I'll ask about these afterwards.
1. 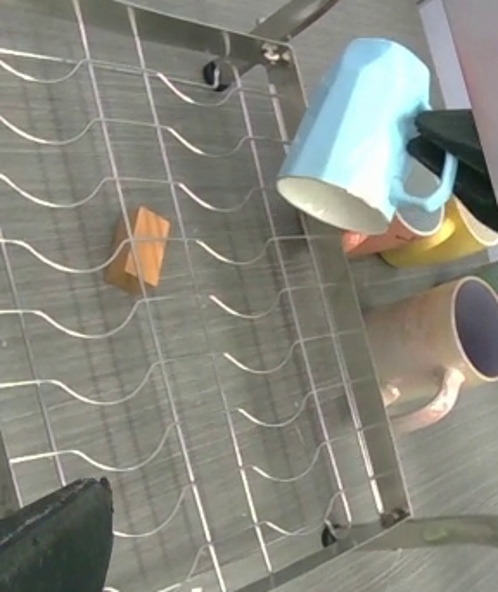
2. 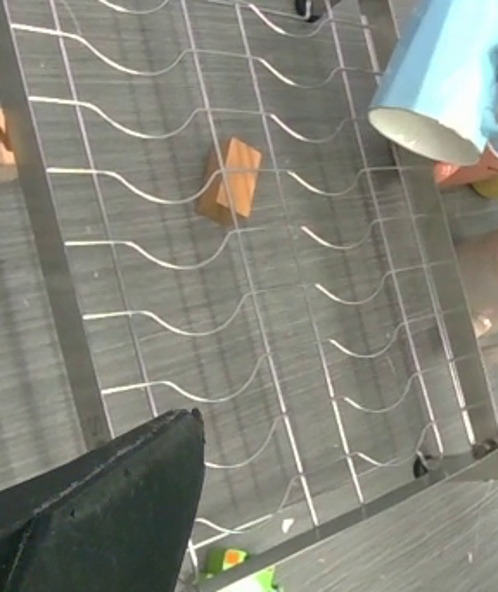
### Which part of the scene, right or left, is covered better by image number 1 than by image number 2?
right

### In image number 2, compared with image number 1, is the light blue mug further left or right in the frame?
right

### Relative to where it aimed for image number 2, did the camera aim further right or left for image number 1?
right

